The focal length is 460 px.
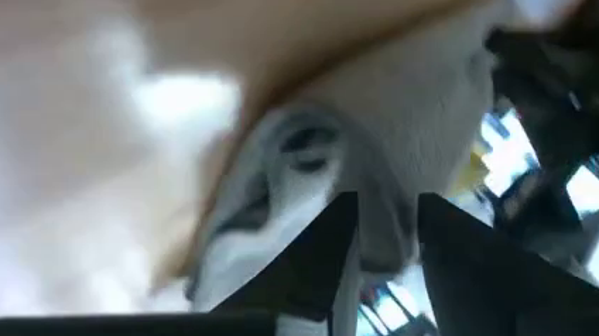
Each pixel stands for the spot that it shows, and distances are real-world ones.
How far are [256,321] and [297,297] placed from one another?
27mm

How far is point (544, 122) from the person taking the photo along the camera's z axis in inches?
8.41

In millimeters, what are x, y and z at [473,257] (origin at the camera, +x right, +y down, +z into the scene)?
(28, 15, 73)

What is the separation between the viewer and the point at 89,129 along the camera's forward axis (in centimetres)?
9.9

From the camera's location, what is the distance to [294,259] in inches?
2.86

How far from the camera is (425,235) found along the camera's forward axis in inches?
3.93

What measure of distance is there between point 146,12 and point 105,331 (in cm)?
6.5

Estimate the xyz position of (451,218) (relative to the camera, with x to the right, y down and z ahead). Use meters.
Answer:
(0.030, 0.010, 0.088)

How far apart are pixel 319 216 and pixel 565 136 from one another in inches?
6.85

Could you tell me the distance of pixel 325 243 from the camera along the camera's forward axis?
77 millimetres

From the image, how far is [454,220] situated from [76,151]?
79 millimetres

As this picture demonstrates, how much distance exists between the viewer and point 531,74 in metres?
0.215

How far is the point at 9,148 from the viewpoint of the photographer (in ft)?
0.296

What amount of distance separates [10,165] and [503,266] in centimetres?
9.0

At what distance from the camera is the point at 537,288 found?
0.199 feet

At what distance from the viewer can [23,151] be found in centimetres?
9.3

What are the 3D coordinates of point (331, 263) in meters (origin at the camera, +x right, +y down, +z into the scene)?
(0.005, 0.014, 0.070)
